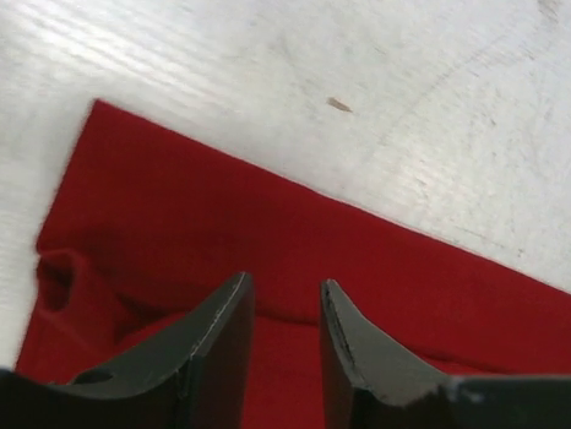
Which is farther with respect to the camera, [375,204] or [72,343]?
[375,204]

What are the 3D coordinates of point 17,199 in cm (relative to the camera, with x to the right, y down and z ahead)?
(-10.1, -0.6, 18.4)

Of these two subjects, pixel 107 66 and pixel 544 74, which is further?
pixel 544 74

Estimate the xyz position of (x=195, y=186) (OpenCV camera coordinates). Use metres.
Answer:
(-0.037, -0.011, 0.203)

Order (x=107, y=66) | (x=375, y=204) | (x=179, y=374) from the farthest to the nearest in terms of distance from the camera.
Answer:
(x=375, y=204)
(x=107, y=66)
(x=179, y=374)

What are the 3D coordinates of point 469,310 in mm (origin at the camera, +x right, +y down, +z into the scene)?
(105, 55, 268)

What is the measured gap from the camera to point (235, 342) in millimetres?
115

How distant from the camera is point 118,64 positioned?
0.186m

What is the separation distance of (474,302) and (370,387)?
22.3cm

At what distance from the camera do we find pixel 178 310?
0.212 meters

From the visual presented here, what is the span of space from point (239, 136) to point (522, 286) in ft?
0.626

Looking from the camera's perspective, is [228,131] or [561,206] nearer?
[228,131]

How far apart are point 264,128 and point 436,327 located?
0.147m

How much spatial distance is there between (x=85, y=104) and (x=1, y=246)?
0.207 feet

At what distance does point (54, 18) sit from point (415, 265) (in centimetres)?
19.4

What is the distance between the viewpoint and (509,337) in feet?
0.924

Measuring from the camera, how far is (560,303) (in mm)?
292

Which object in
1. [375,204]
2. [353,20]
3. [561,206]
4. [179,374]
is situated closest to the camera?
[179,374]

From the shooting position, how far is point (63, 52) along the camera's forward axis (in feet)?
0.590

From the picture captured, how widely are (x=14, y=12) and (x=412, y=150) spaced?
174mm

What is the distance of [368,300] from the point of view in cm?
24.6

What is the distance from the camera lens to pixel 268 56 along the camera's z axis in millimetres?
204

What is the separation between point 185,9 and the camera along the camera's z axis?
19.0 centimetres
